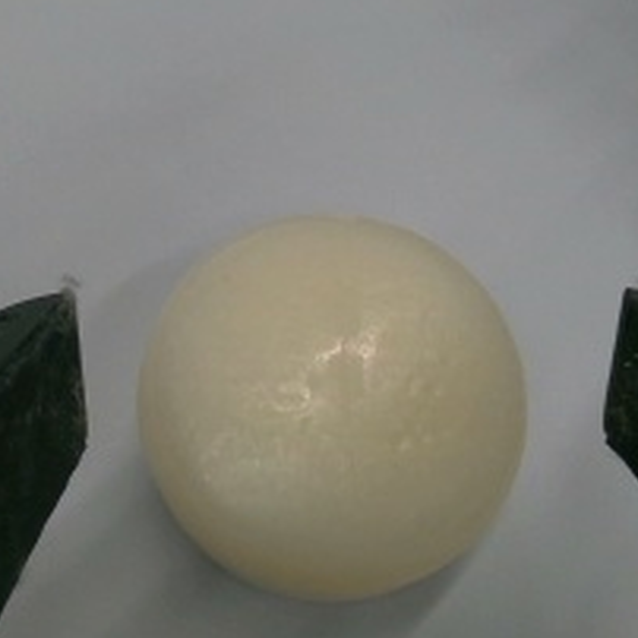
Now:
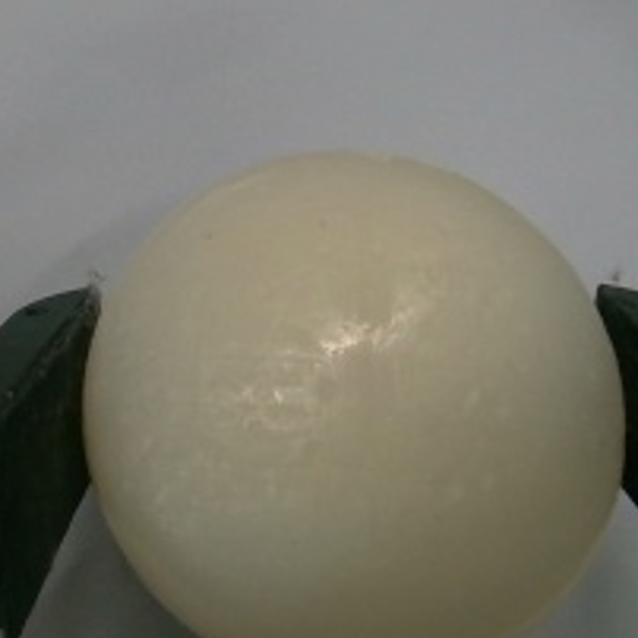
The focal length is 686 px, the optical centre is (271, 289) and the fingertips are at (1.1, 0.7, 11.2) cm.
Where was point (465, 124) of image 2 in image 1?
[419, 190]
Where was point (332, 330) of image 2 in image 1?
[317, 341]
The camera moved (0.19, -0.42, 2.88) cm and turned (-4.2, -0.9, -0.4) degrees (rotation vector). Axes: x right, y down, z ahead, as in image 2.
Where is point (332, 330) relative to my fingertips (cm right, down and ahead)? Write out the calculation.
Match in image 1: (317, 341)
Lens distortion: small
Corrected for the turn = (317, 341) rotated by (4.2, 0.9, 0.4) degrees = (328, 291)
Shift in y = 291 - 330 = -39 px
Pixels from centre = 291 - 289 = 2 px
Depth = (focal length * move down - pixels from centre * move ahead) / shift = (686 * (-0.42) - 2 * 2.88) / (-39) = (-288.12 - 5.76) / (-39) = -293.88 / (-39) = 7.5 cm
Right of the camera = (x - centre x) * depth / focal length = (332 - 271) * 7.5 / 686 = 0.7 cm
Down from the camera = (y - centre y) * depth / focal length = (330 - 289) * 7.5 / 686 = 0.4 cm
Offset = (right, down, depth) - fingertips = (0.7, 0.4, 7.5) - (1.1, 0.7, 11.2) = (-0.4, -0.3, -3.7) cm
Between the fingers? maybe
